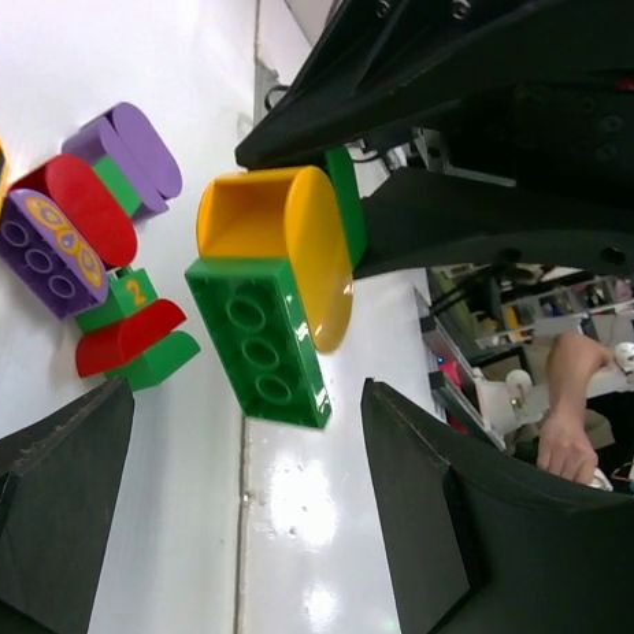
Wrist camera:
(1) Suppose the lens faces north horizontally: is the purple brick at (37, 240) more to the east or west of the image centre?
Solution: west
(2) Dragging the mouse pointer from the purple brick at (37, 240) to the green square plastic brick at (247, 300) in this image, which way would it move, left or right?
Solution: right
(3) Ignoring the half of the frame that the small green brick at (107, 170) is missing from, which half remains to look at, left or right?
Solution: left
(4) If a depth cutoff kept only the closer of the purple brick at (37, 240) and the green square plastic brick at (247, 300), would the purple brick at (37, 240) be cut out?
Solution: yes
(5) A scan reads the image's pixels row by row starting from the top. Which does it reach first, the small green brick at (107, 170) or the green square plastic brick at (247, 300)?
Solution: the small green brick
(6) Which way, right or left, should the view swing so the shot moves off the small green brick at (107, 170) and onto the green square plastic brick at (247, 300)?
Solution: right
